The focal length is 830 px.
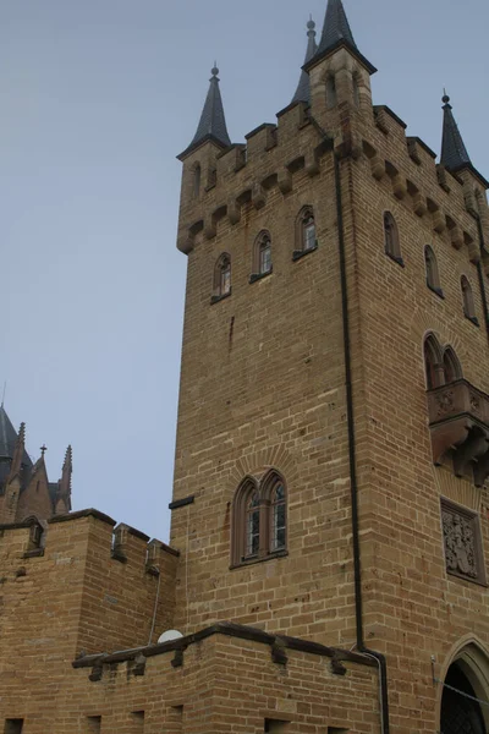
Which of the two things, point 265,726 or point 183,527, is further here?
point 183,527

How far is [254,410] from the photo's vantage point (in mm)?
16578

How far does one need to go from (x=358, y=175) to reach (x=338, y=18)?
191 inches

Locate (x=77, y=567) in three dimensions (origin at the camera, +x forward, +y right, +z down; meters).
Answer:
(14.47, -2.89, 3.46)

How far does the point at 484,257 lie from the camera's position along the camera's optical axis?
20.9m

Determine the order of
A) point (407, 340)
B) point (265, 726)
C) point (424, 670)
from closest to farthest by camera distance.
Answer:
point (265, 726) → point (424, 670) → point (407, 340)

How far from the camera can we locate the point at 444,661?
13648 millimetres

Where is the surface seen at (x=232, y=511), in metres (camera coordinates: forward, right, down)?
(15.97, -0.22, 2.77)

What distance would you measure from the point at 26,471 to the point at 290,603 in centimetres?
4138

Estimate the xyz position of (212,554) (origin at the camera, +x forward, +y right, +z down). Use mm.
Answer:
(15945, -619, 3585)

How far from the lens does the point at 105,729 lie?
12148 millimetres

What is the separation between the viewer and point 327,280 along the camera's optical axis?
54.1 feet

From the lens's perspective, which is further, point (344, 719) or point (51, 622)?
point (51, 622)

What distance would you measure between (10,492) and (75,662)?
37901 mm

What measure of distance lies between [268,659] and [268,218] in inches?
421

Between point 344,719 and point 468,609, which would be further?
point 468,609

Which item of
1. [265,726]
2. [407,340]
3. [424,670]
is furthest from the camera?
[407,340]

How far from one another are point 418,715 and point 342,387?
18.1 feet

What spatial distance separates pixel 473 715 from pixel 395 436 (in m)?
5.16

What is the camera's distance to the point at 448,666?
45.1ft

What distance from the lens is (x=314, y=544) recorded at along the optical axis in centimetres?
1405

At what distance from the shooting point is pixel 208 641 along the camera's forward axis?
10.7 meters

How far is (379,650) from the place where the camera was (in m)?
12.4
